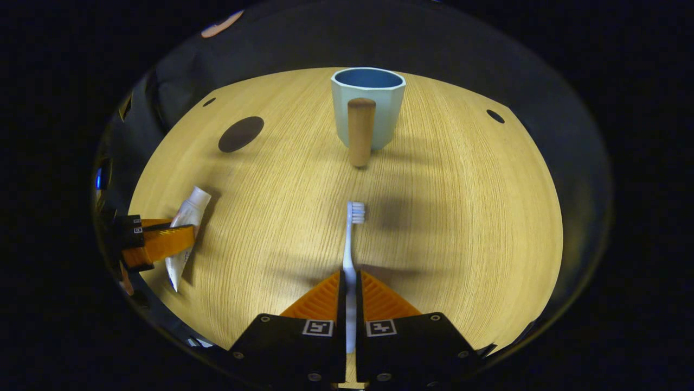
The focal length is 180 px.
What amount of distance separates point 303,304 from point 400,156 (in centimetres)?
19.6

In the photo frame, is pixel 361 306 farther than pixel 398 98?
No

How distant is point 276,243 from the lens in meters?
0.16

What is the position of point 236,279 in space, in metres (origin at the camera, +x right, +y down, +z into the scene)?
(-0.126, 0.101, 0.144)

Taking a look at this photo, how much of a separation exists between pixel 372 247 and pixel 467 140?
0.774 feet

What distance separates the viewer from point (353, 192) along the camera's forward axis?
0.594 feet

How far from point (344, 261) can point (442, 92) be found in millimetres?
434

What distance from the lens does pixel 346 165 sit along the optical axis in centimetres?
19.6

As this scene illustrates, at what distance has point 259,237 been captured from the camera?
0.539 ft

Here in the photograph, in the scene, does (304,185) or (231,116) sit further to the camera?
(231,116)

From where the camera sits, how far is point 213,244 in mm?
160

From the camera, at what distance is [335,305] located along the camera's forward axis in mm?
87

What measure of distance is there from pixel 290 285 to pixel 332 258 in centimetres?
5.3

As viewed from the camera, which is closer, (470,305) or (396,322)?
(396,322)

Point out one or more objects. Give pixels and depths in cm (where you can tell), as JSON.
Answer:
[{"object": "toothpaste tube", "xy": [190, 214]}, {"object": "cup", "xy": [367, 106]}, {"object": "coaster", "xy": [241, 134], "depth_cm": 23.6}, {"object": "desktop", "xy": [461, 217], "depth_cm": 16.4}]

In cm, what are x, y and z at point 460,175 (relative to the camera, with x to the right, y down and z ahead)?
(14.2, -3.6, 18.6)

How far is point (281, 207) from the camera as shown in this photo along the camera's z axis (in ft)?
0.58

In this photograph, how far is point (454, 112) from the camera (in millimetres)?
246
